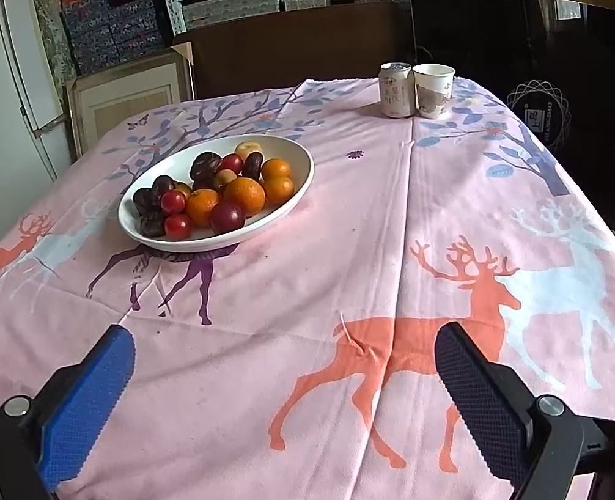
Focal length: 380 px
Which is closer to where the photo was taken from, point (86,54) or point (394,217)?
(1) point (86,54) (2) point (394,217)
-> (2) point (394,217)
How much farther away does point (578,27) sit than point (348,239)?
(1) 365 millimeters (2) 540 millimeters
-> (2) 540 millimeters
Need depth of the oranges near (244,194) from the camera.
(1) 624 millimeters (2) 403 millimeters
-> (2) 403 millimeters
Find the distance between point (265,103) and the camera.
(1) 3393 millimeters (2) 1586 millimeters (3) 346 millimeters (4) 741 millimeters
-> (4) 741 millimeters
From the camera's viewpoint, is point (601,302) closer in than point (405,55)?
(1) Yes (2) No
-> (1) Yes
